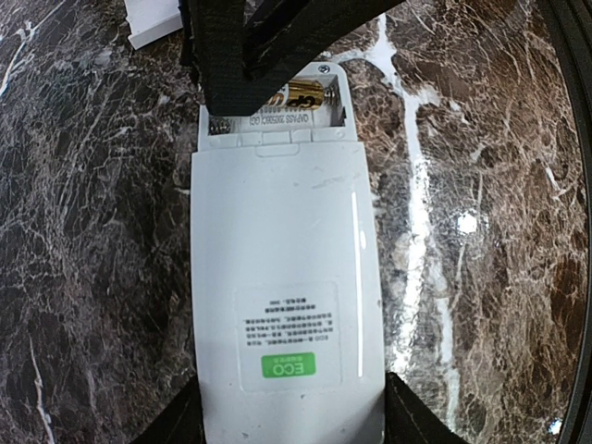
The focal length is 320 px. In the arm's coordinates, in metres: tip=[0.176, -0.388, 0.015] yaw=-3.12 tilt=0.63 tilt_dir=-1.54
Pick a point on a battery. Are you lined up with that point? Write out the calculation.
Battery: pixel (307, 94)
Going straight down, the gripper lands at: (295, 391)
Offset right in the image ≈ 0.005 m
Offset up in the image ≈ 0.096 m
Image right, in the arm's axes = (cos(yaw), sin(yaw)) = (cos(-3.12), sin(-3.12)) = (-1.000, -0.022)
Image up, in the arm's axes = (-sin(yaw), cos(yaw)) = (0.022, -1.000)
Move = offset right * image right + offset up * image up = 0.005 * (-1.000, -0.022) + 0.096 * (0.022, -1.000) = (-0.003, -0.096) m
Target = tip + move = (0.176, -0.388) + (-0.003, -0.096) = (0.173, -0.484) m
Length of the move = sqrt((-0.003)^2 + (-0.096)^2) = 0.096 m
Lined up (within 0.02 m)? 0.096 >= 0.02, so no
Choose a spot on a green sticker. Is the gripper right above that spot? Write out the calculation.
Green sticker: pixel (278, 365)
Going straight down, the gripper lands at: (295, 391)
Offset right in the image ≈ -0.005 m
Offset up in the image ≈ 0.012 m
Image right, in the arm's axes = (cos(yaw), sin(yaw)) = (cos(-3.12), sin(-3.12)) = (-1.000, -0.022)
Image up, in the arm's axes = (-sin(yaw), cos(yaw)) = (0.022, -1.000)
Move = offset right * image right + offset up * image up = -0.005 * (-1.000, -0.022) + 0.012 * (0.022, -1.000) = (0.005, -0.012) m
Target = tip + move = (0.176, -0.388) + (0.005, -0.012) = (0.181, -0.400) m
Length of the move = sqrt(0.005^2 + (-0.012)^2) = 0.013 m
Lined up (within 0.02 m)? 0.013 < 0.02, so yes
